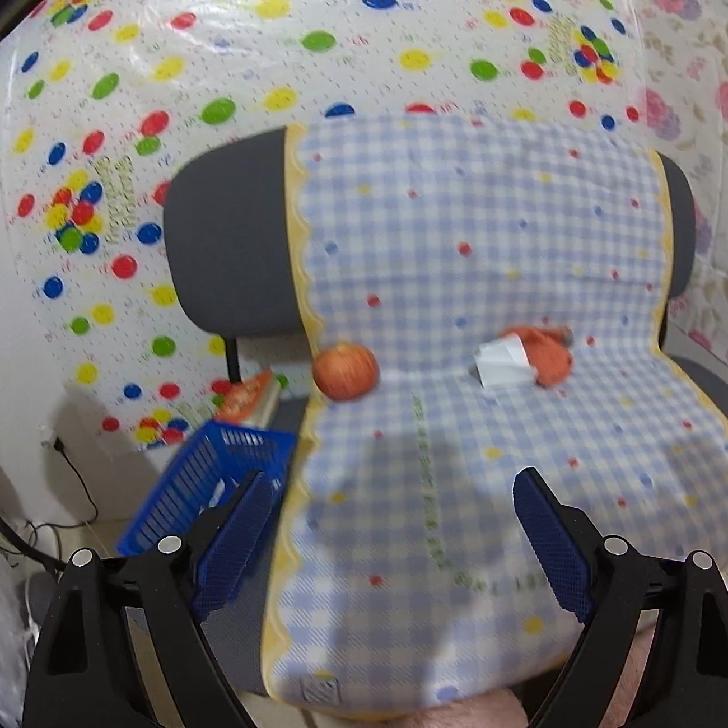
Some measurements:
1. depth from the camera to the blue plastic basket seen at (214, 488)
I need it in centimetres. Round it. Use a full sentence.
From the lens, the blue plastic basket seen at (214, 488) is about 32 cm away.
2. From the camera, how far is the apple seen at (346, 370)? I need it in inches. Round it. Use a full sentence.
The estimated depth of the apple seen at (346, 370) from the camera is 16 in.
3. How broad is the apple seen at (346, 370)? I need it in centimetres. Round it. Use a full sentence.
The breadth of the apple seen at (346, 370) is about 9 cm.
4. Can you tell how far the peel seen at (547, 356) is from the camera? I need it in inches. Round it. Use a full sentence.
The camera sees the peel seen at (547, 356) at a depth of 16 in.
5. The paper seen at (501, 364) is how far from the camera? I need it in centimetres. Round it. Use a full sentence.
The estimated depth of the paper seen at (501, 364) from the camera is 41 cm.
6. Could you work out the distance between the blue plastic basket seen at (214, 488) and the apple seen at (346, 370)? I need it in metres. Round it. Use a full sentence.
From the blue plastic basket seen at (214, 488) to the apple seen at (346, 370) it is 0.20 m.
